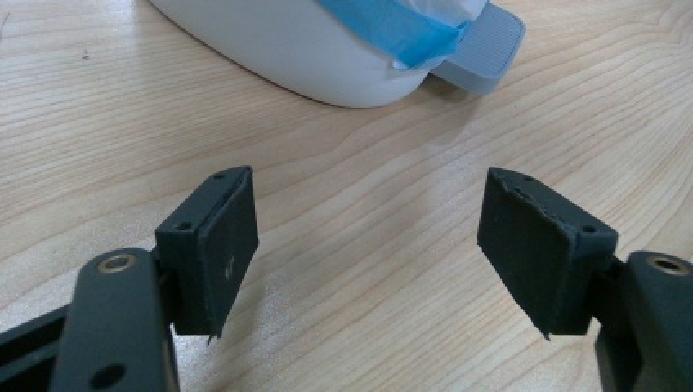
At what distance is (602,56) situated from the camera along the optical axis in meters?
0.266

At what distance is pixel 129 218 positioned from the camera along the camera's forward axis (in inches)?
4.91

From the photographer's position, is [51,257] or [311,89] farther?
[311,89]

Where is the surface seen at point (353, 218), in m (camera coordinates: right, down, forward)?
(0.003, 0.009, 0.146)

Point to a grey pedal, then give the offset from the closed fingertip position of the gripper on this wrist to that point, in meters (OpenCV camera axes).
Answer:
[489,43], offset (0.068, -0.073, 0.072)

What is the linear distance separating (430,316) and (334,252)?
0.043 meters

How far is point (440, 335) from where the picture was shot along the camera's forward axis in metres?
0.130

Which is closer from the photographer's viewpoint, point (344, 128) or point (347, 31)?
point (347, 31)

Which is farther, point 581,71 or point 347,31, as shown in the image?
point 581,71

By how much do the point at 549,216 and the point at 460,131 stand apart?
0.384 ft

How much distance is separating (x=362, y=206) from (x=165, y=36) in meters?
0.127

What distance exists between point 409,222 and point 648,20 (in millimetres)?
346

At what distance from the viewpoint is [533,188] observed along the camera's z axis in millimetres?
91

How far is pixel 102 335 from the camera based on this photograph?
0.053 meters

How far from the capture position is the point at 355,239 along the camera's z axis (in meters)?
0.141

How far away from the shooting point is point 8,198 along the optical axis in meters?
0.119

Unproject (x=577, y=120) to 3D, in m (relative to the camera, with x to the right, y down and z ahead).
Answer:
(0.143, -0.047, 0.217)

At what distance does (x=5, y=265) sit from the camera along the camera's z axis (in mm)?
109
